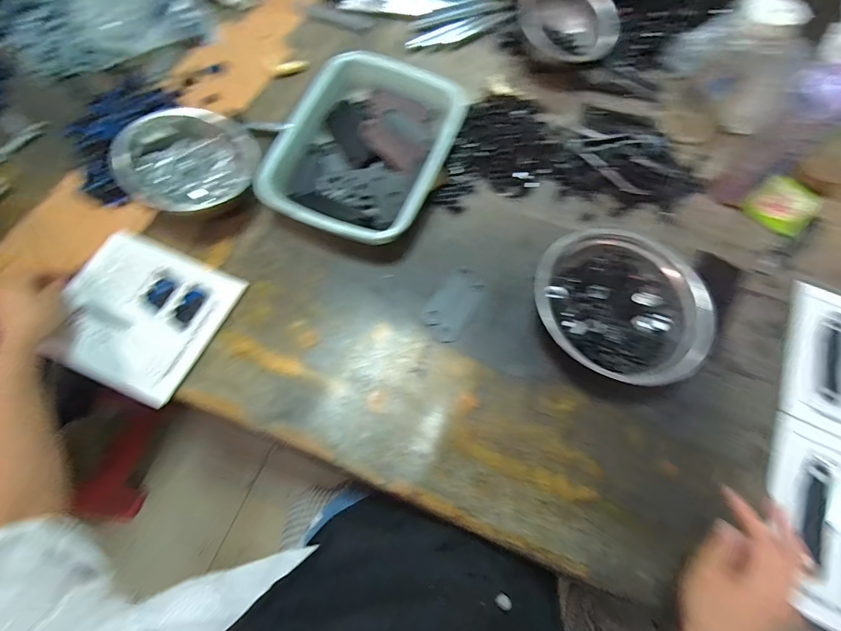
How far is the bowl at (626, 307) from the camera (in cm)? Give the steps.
Edge pixels: (534, 306), (715, 306)
True span ≈ 25.1 cm
Span in the image = 715 - 534 = 181 px
Focal length ≈ 370 px
Depth = focal length × true span / span in the image = 370 × 25.1 / 181 = 51.3 cm
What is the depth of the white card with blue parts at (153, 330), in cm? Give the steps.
Edge pixels: (68, 282), (206, 348)
True span ≈ 21.5 cm
Span in the image = √((206 - 68)² + (348 - 282)²) = 153 px
Depth = focal length × true span / span in the image = 370 × 21.5 / 153 = 52.0 cm
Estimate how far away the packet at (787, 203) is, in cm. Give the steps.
Edge pixels: (757, 187), (809, 223)
True span ≈ 10.7 cm
Span in the image = √((809 - 757)² + (223 - 187)²) = 63 px
Depth = focal length × true span / span in the image = 370 × 10.7 / 63 = 62.8 cm
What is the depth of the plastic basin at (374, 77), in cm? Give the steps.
Edge pixels: (400, 60), (323, 231)
True span ≈ 30.4 cm
Span in the image = √((400 - 323)² + (231 - 60)²) = 188 px
Depth = focal length × true span / span in the image = 370 × 30.4 / 188 = 59.8 cm
